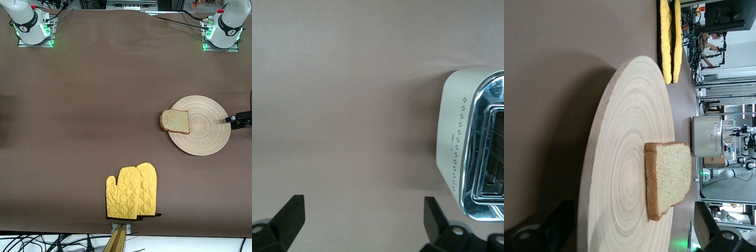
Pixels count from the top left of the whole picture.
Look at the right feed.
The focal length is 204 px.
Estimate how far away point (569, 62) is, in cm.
16.6
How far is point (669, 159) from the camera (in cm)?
33.6
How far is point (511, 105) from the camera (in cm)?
11.6
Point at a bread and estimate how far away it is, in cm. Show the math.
Position in the image: (669, 176)
Opposite edges: (667, 142), (669, 208)
Span in the image = √((669 - 667)² + (208 - 142)²) = 66 px
Physical span ≈ 10.7 cm
Depth = focal length × physical span / span in the image = 204 × 10.7 / 66 = 33.1 cm
